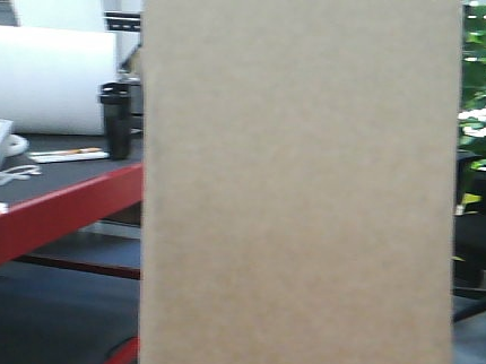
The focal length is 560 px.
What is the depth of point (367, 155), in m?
0.081
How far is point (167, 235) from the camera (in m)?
0.082
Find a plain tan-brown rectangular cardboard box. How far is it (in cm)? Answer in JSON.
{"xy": [295, 273], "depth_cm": 8.2}
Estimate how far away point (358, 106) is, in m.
0.080
